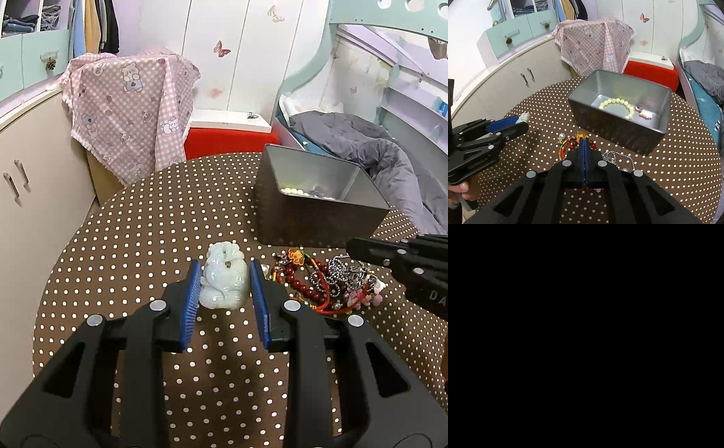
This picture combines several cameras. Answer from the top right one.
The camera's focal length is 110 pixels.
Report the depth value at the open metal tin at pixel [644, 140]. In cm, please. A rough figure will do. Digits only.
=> 13
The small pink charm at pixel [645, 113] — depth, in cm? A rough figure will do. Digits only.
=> 19
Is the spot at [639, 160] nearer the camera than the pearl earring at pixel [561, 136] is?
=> yes
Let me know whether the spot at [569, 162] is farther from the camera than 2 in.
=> yes
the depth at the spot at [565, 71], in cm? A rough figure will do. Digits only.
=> 110
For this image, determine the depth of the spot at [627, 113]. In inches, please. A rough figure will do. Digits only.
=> 8
